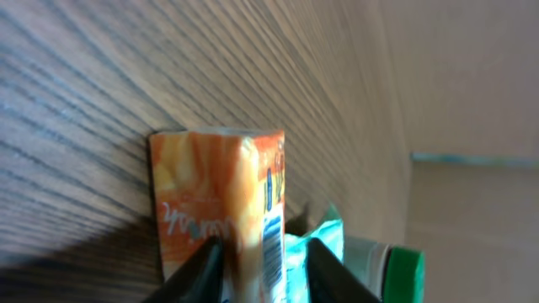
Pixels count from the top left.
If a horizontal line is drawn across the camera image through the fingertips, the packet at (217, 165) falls above it.
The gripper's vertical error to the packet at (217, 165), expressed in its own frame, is 3.0 centimeters up.
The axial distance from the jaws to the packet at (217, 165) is 0.6 centimeters.
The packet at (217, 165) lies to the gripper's left.
